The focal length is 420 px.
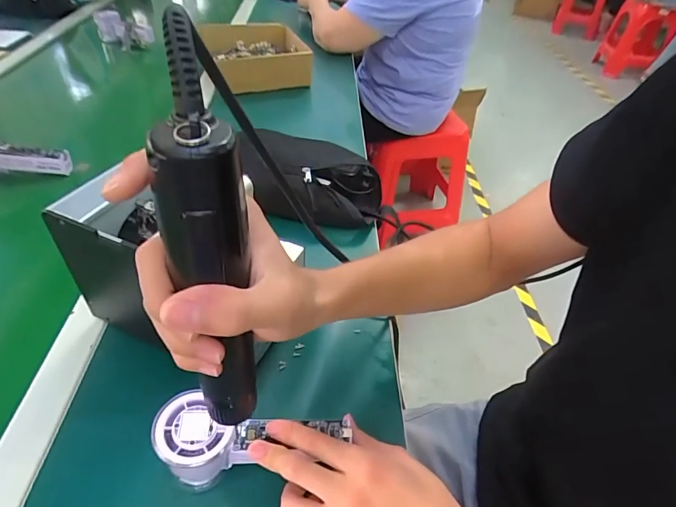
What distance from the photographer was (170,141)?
15.9cm

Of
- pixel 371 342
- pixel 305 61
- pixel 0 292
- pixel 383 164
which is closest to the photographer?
pixel 371 342

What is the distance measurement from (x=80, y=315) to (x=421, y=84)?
1.103m

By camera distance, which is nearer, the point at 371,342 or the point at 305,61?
the point at 371,342

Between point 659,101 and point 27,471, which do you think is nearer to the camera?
point 659,101

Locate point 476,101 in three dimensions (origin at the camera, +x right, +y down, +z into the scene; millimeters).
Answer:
(617, -677, 1876)

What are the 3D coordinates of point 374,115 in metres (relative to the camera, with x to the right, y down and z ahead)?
(0.117, -0.442, 1.357)

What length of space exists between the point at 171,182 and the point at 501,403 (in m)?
0.519

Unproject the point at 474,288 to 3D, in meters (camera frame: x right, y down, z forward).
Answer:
(0.128, 0.032, 0.395)

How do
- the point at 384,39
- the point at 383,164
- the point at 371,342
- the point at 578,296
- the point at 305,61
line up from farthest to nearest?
1. the point at 383,164
2. the point at 384,39
3. the point at 305,61
4. the point at 371,342
5. the point at 578,296

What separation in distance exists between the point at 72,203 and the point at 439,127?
1226 millimetres

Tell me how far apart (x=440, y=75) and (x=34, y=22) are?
132.5cm

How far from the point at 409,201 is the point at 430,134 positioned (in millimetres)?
692

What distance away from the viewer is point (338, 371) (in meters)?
0.420

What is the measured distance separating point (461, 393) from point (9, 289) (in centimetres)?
114.9

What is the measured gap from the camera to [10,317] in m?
0.661

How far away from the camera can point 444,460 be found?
50.4cm

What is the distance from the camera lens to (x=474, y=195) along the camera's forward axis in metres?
2.079

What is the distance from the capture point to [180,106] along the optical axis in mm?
167

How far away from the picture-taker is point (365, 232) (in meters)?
0.577

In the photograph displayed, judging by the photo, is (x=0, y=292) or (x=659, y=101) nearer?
(x=659, y=101)

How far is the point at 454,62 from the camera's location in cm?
122.4

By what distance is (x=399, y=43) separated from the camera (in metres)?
1.149
